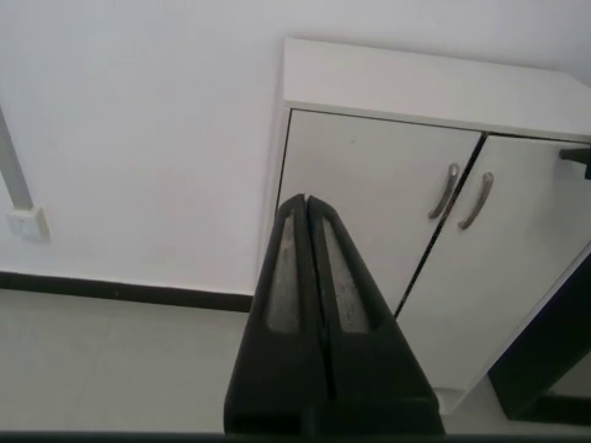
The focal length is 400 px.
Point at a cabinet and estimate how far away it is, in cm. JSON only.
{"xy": [435, 92], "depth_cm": 46.4}
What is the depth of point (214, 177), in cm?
73.7
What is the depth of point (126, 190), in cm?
75.9
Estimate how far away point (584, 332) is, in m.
0.643
